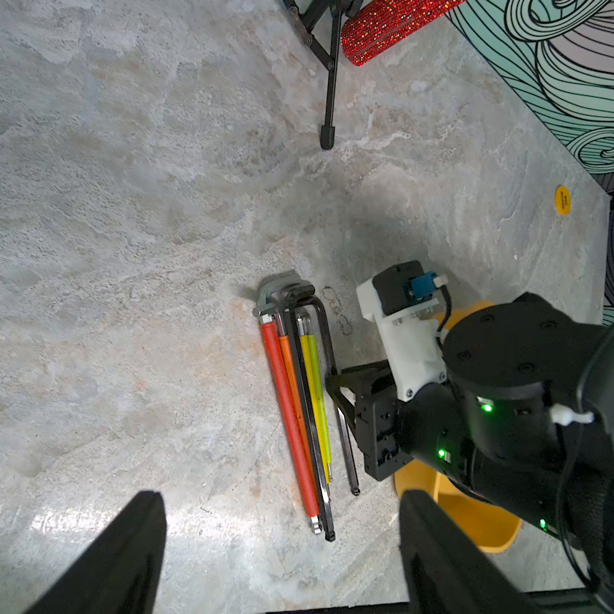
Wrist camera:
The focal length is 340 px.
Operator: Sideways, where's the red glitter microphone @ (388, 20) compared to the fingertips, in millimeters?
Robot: 93 millimeters right or so.
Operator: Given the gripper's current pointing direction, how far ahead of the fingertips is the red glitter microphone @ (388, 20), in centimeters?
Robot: About 31.1 centimeters.
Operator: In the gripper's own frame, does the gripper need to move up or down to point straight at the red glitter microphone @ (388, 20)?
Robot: Shift up.
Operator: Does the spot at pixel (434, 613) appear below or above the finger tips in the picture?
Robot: The spot at pixel (434, 613) appears below the finger tips in the picture.
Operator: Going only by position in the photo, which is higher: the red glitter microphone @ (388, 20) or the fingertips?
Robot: In the photo, the red glitter microphone @ (388, 20) appears higher than the fingertips.
